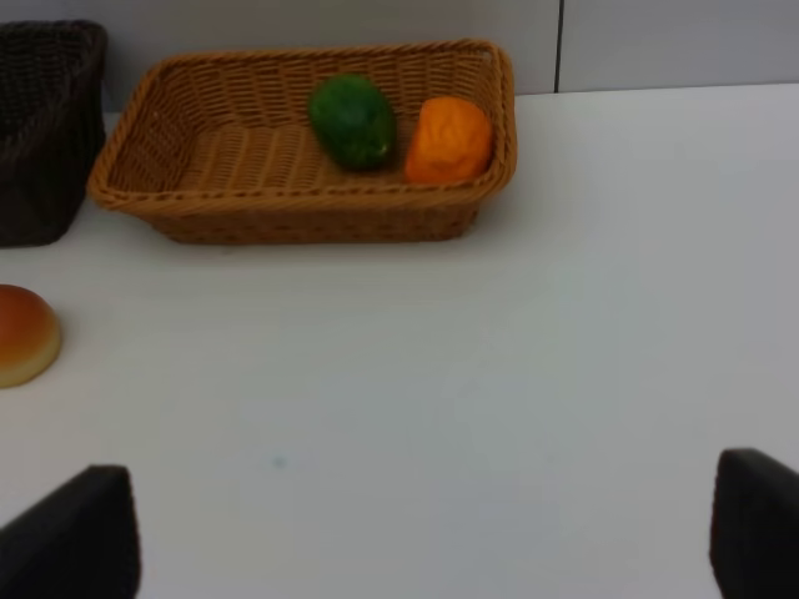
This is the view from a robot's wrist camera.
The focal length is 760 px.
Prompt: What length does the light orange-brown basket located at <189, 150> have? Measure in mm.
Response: Around 303 mm.

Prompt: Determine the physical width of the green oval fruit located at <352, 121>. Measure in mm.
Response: Around 65 mm.

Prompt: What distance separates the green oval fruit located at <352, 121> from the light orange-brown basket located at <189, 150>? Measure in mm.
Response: Around 160 mm.

